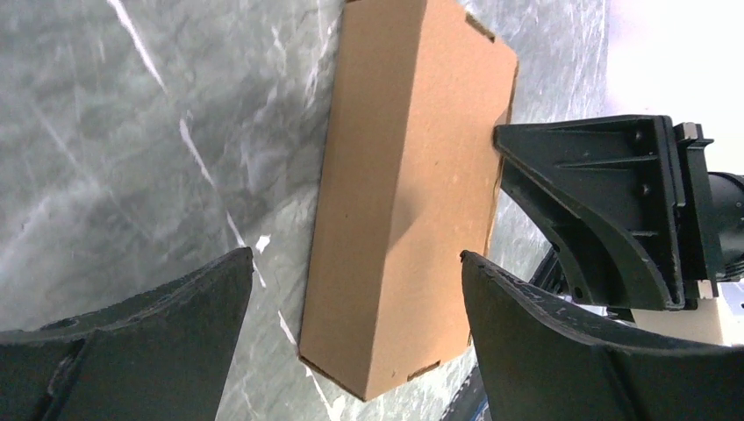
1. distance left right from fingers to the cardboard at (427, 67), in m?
Lining my fingers up with the cardboard at (427, 67) takes a sideways move of 0.029m right.
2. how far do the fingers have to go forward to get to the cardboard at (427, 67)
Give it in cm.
Looking down the gripper's axis, the fingertips are behind the cardboard at (427, 67) by 6.9cm.
